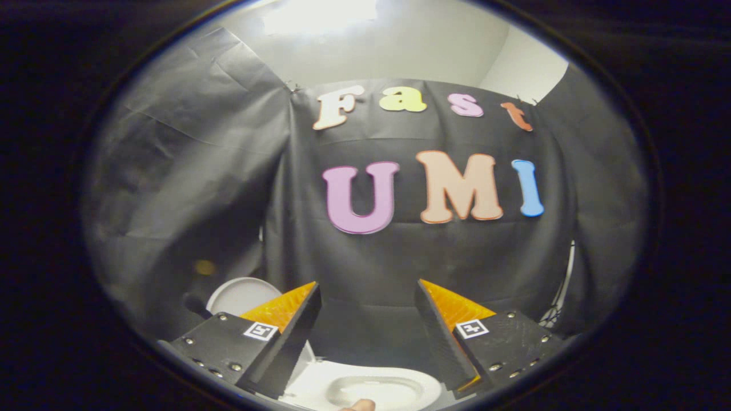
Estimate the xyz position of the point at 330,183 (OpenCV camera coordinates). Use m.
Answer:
(-0.180, -0.151, 0.813)

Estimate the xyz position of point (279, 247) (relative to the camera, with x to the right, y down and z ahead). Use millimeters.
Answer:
(-370, 160, 686)

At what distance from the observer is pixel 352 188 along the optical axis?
788 millimetres

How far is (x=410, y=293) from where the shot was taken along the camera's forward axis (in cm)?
64.7

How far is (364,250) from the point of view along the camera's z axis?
2.353 feet

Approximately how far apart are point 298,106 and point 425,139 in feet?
2.88

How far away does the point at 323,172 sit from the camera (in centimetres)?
82.9

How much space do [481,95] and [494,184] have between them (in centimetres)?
75.4

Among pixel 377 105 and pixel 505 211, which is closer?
pixel 505 211

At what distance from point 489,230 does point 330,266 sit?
668mm

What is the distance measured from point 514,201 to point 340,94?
1.19 meters

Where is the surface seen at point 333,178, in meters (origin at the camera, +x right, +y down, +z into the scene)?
(-0.165, -0.178, 0.814)

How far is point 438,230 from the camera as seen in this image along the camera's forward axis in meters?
0.68

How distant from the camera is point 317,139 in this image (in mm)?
882

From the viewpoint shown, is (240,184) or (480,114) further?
(480,114)

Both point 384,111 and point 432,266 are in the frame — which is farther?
point 384,111

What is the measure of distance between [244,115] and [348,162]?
0.60m

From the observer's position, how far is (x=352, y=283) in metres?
0.69

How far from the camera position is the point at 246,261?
567 mm

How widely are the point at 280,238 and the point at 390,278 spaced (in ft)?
1.56

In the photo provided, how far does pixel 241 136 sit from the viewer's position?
1.958ft
